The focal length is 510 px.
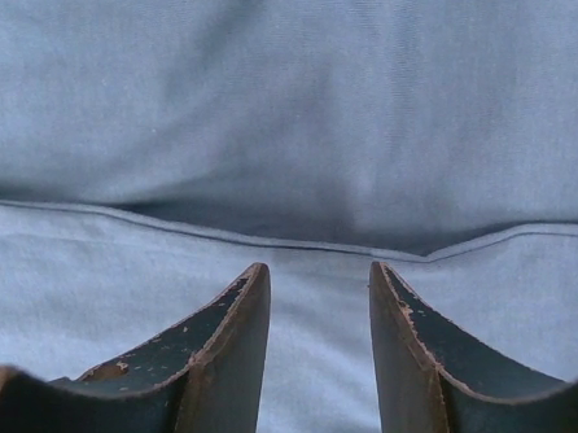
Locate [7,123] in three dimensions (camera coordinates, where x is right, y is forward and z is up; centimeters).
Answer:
(-9.1, 17.1, 3.0)

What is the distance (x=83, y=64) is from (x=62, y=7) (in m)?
0.017

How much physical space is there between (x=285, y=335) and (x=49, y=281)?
0.278ft

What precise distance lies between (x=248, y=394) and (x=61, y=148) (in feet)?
0.360

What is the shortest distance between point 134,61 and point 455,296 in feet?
0.436

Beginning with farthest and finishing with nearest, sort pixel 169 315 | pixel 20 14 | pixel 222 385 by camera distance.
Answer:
pixel 169 315 > pixel 20 14 > pixel 222 385

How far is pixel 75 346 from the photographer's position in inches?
7.55

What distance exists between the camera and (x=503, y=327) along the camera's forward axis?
0.589ft

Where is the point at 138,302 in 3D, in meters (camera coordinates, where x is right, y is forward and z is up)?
(-0.053, 0.186, -0.031)

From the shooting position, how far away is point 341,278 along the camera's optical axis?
178 mm

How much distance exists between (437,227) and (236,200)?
6.9 centimetres

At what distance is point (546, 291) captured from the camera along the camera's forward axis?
0.174 m

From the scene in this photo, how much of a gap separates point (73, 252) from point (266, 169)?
0.072 metres

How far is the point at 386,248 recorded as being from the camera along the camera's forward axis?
17.5 centimetres

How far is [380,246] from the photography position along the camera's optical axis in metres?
0.175

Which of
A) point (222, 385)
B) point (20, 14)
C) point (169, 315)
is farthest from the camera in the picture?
point (169, 315)

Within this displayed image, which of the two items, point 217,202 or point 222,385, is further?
point 217,202

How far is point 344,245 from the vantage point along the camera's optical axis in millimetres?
175

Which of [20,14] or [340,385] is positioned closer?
[20,14]

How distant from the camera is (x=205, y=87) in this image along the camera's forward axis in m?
0.163

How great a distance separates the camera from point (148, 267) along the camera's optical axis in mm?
181

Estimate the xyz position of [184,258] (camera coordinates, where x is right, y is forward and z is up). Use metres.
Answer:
(-0.035, 0.178, -0.014)

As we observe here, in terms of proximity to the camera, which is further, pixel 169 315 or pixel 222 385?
pixel 169 315
